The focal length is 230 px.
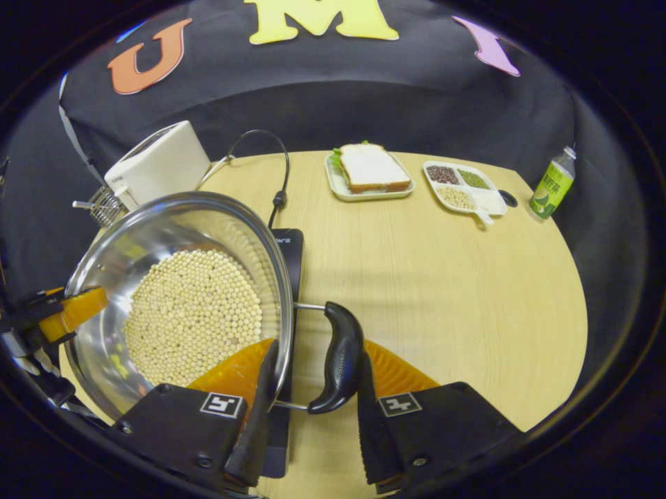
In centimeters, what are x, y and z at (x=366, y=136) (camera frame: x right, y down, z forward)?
(9.9, -34.5, 53.1)

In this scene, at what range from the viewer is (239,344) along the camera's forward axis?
0.548 feet

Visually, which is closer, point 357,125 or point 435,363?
point 435,363

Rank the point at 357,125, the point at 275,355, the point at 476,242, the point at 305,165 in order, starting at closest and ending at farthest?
the point at 275,355
the point at 476,242
the point at 305,165
the point at 357,125

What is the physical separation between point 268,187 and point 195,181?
0.17m

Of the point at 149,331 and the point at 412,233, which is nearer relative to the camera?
the point at 149,331

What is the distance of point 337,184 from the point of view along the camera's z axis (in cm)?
37.9

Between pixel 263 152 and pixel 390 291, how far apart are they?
497 mm

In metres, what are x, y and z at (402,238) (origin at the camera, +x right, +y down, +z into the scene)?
(0.103, -0.019, 0.320)

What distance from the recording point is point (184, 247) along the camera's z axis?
21.8 cm

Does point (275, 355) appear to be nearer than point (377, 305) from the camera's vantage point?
Yes

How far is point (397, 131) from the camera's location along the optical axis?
0.51 meters

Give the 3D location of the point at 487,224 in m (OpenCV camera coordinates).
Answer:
(0.280, -0.052, 0.331)

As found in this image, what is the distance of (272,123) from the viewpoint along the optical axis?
0.48 m

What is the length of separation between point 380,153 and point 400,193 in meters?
0.11

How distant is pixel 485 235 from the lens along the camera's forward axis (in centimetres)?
31.6

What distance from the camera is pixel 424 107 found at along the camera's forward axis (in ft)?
1.45

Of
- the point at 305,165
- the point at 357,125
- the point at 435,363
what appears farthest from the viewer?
the point at 357,125

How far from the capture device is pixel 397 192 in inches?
14.18

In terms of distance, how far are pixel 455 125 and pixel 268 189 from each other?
56.0 centimetres

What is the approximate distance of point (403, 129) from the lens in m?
0.51

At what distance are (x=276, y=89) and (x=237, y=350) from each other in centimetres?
59.1

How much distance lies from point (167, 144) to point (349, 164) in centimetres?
34.3
